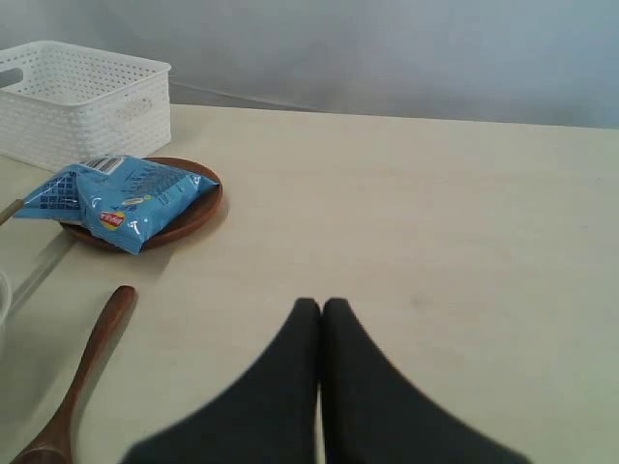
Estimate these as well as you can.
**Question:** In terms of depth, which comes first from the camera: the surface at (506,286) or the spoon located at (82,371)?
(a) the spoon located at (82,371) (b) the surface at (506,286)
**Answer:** a

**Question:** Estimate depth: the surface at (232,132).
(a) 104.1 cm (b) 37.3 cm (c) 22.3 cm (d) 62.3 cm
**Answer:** d

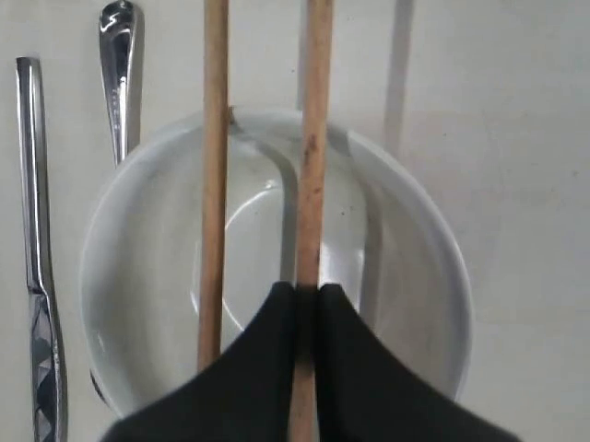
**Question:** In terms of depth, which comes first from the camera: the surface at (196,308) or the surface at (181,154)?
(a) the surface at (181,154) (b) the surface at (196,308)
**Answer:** a

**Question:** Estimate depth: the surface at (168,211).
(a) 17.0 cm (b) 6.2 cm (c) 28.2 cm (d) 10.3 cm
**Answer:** a

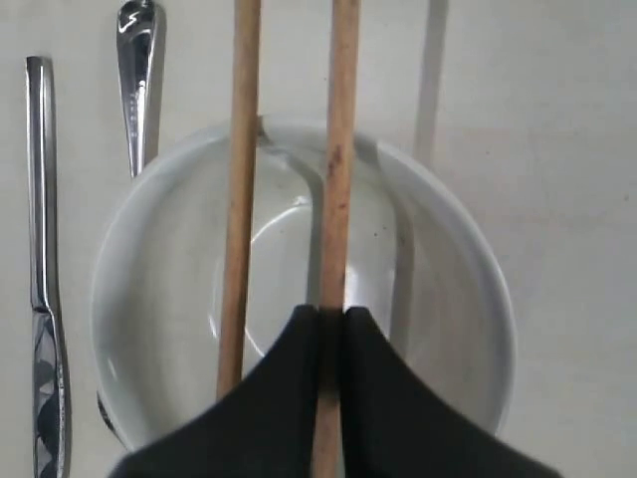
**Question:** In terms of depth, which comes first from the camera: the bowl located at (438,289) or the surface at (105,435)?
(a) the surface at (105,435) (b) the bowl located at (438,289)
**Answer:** b

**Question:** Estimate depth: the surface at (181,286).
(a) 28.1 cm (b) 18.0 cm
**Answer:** b

